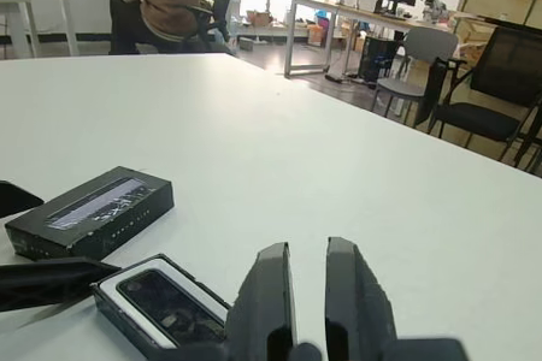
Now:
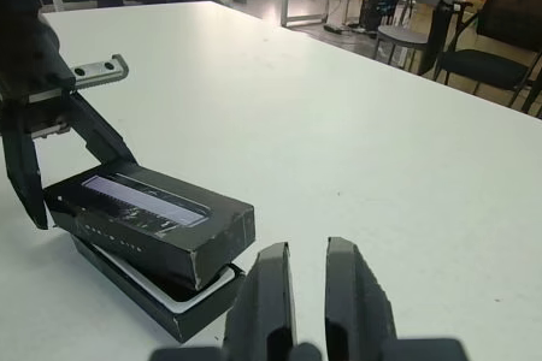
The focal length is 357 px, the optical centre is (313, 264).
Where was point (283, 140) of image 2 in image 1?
[299, 194]
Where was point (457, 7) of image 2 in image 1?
[452, 64]
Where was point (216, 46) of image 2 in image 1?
[231, 98]
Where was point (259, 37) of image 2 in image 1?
[272, 91]
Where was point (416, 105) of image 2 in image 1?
[423, 162]
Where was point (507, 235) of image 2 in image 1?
[523, 299]
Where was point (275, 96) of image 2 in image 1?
[289, 150]
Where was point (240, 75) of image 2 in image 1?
[255, 127]
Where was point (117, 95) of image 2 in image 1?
[137, 144]
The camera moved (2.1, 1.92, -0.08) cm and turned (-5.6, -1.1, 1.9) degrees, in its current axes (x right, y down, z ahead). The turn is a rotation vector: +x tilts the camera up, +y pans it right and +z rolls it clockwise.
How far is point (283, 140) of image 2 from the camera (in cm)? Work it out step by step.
In image 1: (299, 194)
Lens distortion: small
Without the rotation = (299, 194) rotated by (5.6, 1.1, -1.9) degrees = (303, 157)
Parallax in x = 303 − 283 = 20 px
Pixels from centre = 303 − 313 = -10 px
Depth = (focal length × move right − pixels from centre × move ahead) ÷ parallax = (357 × 2.1 − (-10) × (-0.08)) ÷ 20 = (749.7 − 0.8) ÷ 20 = 748.9 ÷ 20 = 37.4 cm
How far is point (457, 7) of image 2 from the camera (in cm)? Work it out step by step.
In image 1: (452, 64)
Lens distortion: small
Without the rotation = (452, 64) rotated by (5.6, 1.1, -1.9) degrees = (461, 8)
Parallax in x = 461 − 457 = 4 px, too small to triangulate
Depth ≈ 206.7 cm
